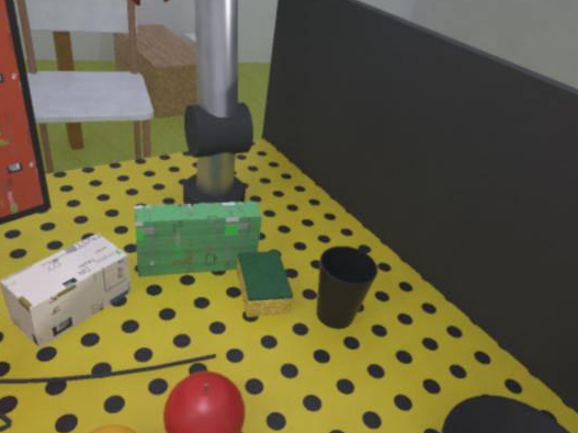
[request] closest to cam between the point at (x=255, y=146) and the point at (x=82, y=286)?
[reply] The point at (x=82, y=286).
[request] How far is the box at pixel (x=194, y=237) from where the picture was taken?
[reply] 26.3 inches.
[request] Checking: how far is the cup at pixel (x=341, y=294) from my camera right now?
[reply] 23.9 inches.
